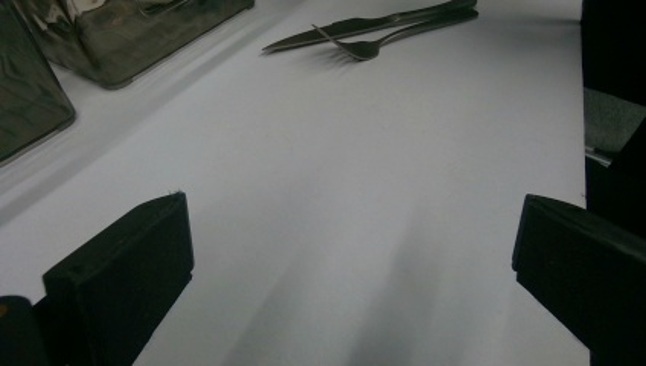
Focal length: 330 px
For the log: distance between the spot at pixel 115,125 and the spot at pixel 255,102 (centimetres)? Reply in plain English. -> About 7.8 centimetres, straight-line.
The spot at pixel 229,256 is it farther from camera than the fork at 363,49? -> No.
Give me the direct distance from the knife at 358,28 to the fork at 363,49. In centimetres, please. Reply in plain English. -> About 3.1 centimetres apart.
Estimate the true distance between the spot at pixel 436,52 and the spot at pixel 229,256. In centimetres, please. Reply in plain English. -> Just about 22.6 centimetres.
